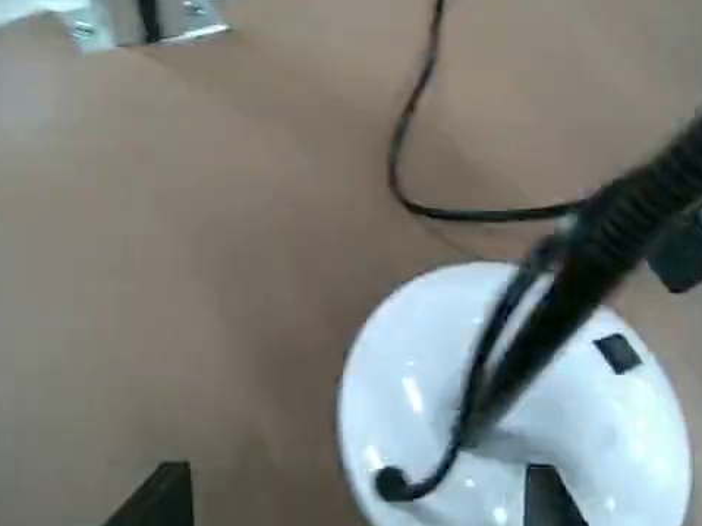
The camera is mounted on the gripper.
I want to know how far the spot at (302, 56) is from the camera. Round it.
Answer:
I'd estimate 33 cm.
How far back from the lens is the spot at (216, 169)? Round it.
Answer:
28 cm or so.
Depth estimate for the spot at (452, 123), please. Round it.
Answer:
Maybe 32 cm.
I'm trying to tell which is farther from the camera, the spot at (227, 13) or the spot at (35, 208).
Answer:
the spot at (227, 13)
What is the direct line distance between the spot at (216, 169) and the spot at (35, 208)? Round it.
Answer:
It's about 8 cm.
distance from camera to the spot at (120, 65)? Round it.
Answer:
Around 31 cm.
